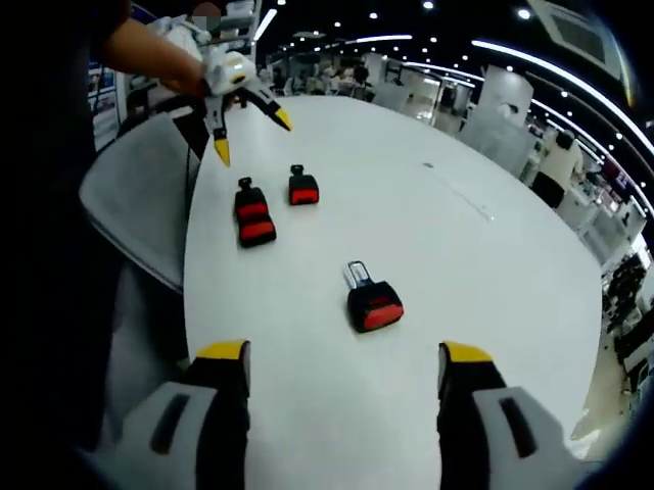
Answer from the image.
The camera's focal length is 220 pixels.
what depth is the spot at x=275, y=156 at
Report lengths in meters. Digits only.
0.50
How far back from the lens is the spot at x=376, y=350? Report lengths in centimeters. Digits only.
20
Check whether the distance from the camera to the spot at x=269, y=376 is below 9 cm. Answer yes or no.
no
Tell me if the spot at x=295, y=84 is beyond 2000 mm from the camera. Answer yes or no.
yes
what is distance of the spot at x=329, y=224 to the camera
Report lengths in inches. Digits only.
13
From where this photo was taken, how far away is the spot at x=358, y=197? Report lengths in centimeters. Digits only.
39
